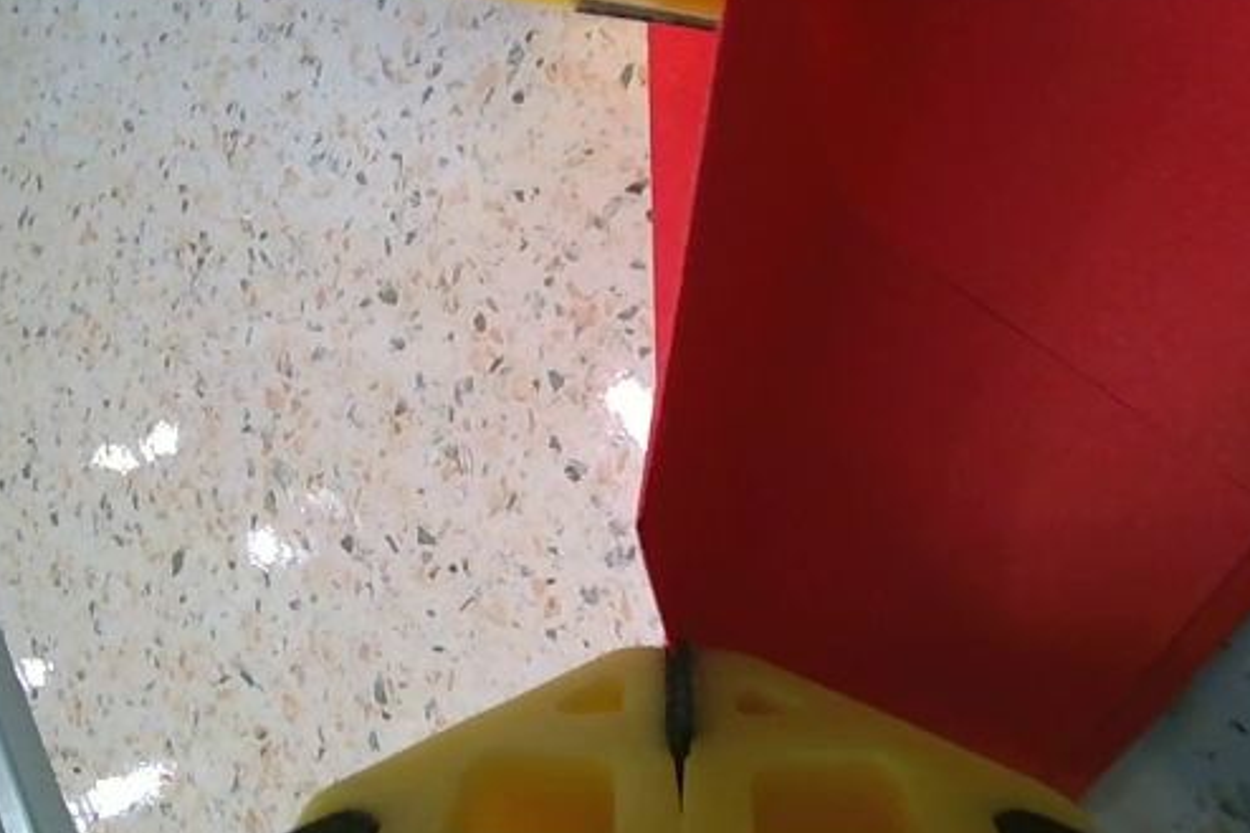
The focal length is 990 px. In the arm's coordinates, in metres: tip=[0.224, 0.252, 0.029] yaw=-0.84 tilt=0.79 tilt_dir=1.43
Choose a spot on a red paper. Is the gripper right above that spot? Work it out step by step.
Red paper: pixel (1079, 277)
Spot straight below the gripper: (794, 660)
Gap right in the picture ~ 0.033 m
Gap up in the picture ~ 0.040 m
Picture right, in the arm's axes = (cos(yaw), sin(yaw)) = (cos(-0.84), sin(-0.84)) = (0.667, -0.745)
Picture up, in the arm's axes = (-sin(yaw), cos(yaw)) = (0.745, 0.667)
Move = gap right * picture right + gap up * picture up = 0.033 * (0.667, -0.745) + 0.040 * (0.745, 0.667) = (0.052, 0.002) m
Target = tip + move = (0.224, 0.252) + (0.052, 0.002) = (0.276, 0.254) m
Length of the move = sqrt(0.052**2 + 0.002**2) = 0.052 m
Lined up (within 0.02 m)? 0.052 >= 0.02, so no
